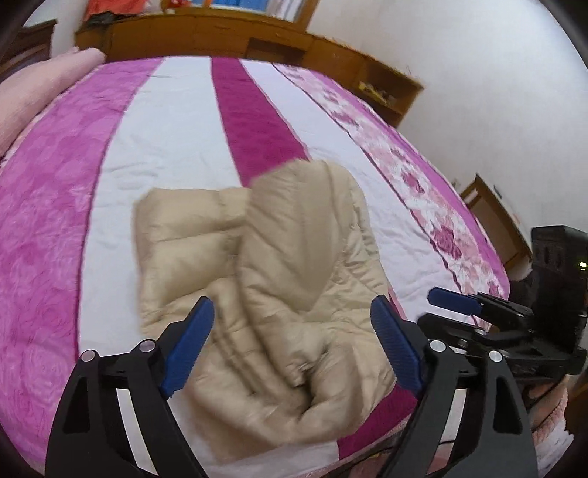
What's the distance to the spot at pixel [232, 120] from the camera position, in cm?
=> 51.4cm.
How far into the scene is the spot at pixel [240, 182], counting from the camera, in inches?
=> 15.4in.
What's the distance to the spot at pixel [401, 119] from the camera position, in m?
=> 1.788m.
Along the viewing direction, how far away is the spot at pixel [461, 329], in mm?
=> 120mm.
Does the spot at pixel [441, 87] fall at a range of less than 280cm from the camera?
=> Yes.
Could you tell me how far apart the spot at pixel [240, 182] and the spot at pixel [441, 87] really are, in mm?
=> 2083mm.
